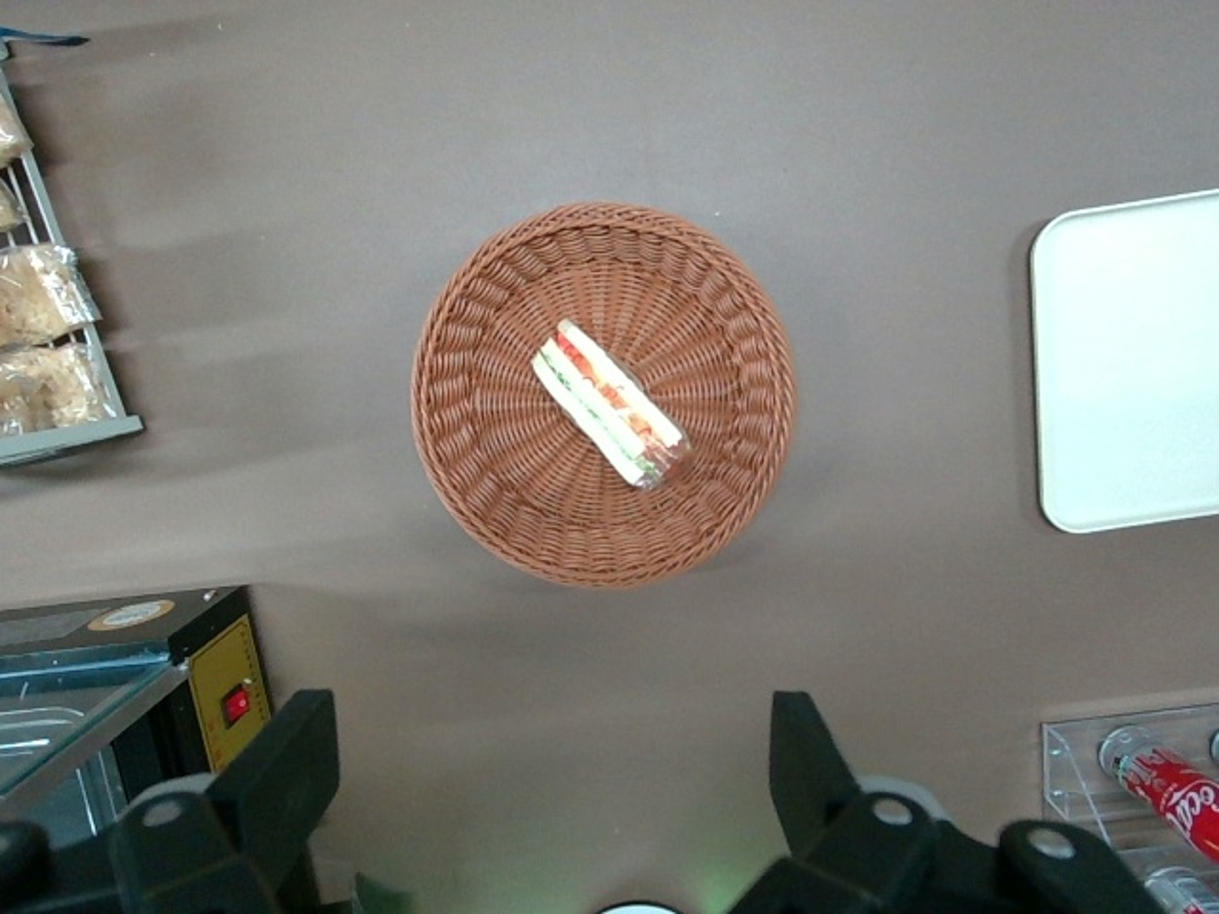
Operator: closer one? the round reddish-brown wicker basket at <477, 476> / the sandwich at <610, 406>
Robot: It looks like the sandwich is nearer.
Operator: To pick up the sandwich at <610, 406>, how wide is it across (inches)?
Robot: About 2.0in.
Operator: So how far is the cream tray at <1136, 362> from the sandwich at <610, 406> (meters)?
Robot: I'd say 0.441m.
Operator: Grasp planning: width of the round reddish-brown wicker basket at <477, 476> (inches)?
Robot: roughly 11.5in
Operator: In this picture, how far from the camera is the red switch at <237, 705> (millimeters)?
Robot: Its depth is about 621mm.
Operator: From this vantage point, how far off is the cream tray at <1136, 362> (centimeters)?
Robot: Estimated at 60.3cm.
